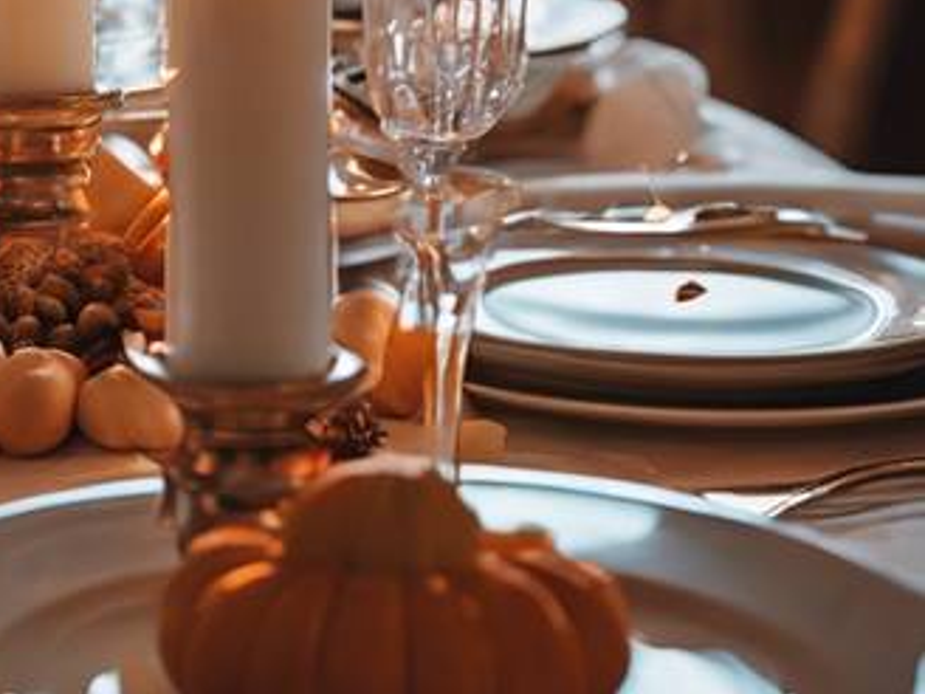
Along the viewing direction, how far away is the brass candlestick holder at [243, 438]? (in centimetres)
145.9 centimetres

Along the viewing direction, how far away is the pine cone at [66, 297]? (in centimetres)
175.2 centimetres

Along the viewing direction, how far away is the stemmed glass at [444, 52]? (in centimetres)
161.4 centimetres

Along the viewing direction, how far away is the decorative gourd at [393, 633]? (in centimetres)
136.8 centimetres

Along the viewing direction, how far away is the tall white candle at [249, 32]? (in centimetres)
145.0 centimetres

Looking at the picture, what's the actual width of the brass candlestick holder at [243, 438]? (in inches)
2.4 inches

